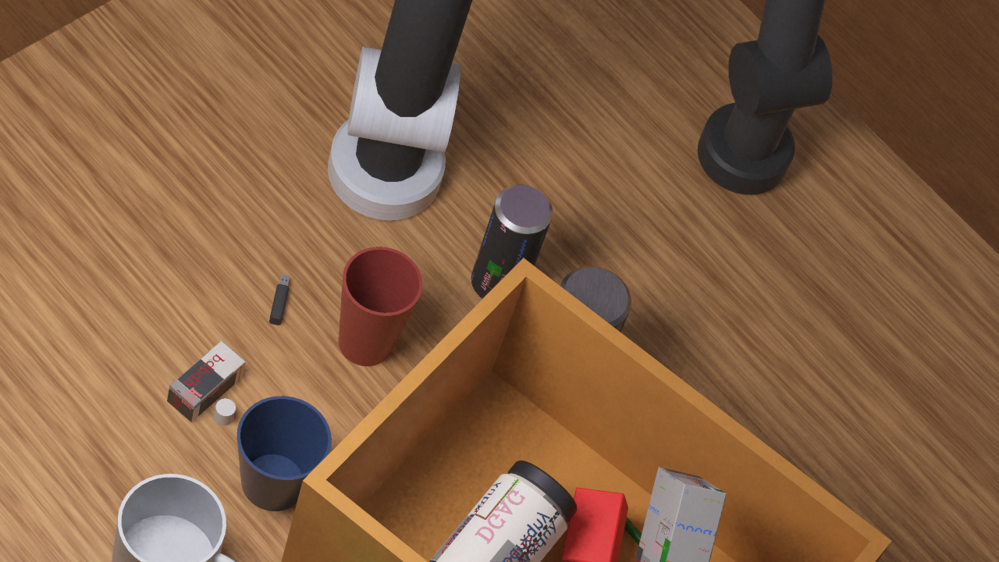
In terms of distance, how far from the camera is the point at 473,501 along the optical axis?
2468 millimetres

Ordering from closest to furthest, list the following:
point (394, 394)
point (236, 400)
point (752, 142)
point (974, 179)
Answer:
point (394, 394) → point (236, 400) → point (752, 142) → point (974, 179)

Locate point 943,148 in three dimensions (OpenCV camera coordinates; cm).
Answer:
(57.9, -17.3, 360.9)

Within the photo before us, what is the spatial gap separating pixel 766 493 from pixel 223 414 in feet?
1.59

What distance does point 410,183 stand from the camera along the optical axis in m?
2.60

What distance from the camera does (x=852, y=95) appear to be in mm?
3628

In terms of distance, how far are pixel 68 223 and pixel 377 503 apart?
1.291 ft

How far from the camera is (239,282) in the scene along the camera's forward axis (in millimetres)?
2546

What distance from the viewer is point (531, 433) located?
8.253 ft

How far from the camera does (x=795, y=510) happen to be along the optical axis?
2.37 meters

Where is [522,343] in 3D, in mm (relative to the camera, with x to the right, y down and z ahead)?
(21, 56, 2477)

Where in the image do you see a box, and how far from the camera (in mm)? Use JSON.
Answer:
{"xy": [206, 381], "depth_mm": 2451}

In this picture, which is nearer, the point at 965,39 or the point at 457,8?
the point at 457,8

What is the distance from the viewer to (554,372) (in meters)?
2.48

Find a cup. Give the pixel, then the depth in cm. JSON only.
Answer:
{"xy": [376, 303], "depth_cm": 252.4}

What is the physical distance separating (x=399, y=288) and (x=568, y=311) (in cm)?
18.0

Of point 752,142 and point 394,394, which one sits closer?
point 394,394

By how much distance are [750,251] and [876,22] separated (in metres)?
1.11

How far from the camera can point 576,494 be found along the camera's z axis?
2.44m
